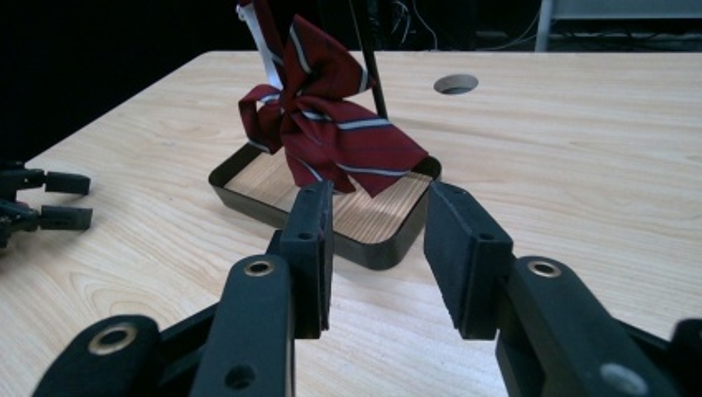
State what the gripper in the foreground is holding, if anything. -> The gripper's jaws are open and it isn't holding anything.
Need the closer of the white strap @ 262,45 and the surface at 182,349 to the camera. -> surface at 182,349
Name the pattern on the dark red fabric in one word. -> Striped
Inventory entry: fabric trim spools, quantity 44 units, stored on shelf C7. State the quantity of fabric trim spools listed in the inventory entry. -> The entry lists 44 units of fabric trim spools.
Along the viewing direction, how far away is the striped maroon bow @ 326,131? Report lengths in millimetres. A rough figure will do. -> 249
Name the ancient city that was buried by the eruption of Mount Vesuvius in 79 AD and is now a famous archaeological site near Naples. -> The city was Pompeii.
Please report the distance between the lens and the surface at 325,27. Report lengths in millimetres. A rough figure will do. -> 1530
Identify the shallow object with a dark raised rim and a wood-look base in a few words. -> A shallow tray
